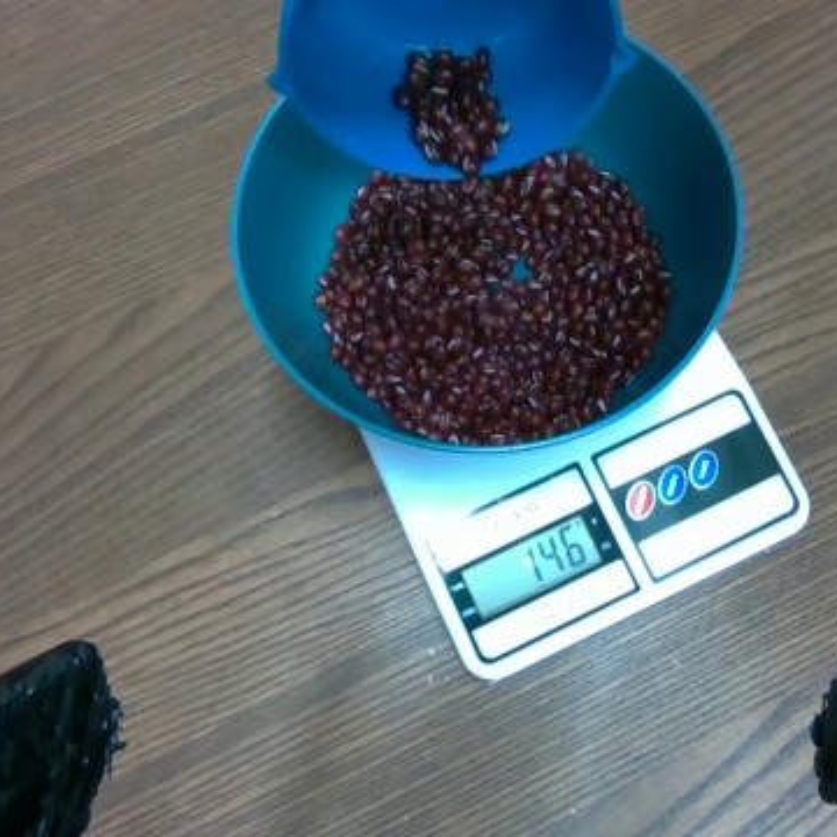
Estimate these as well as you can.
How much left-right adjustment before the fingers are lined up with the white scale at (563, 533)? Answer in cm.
Right by 3.2 cm
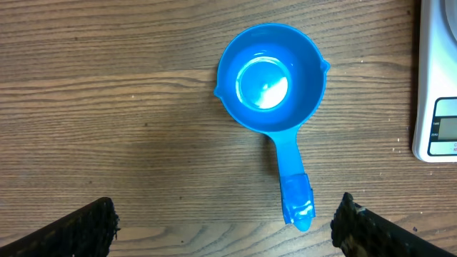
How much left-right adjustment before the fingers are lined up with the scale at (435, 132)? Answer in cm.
Right by 19.3 cm
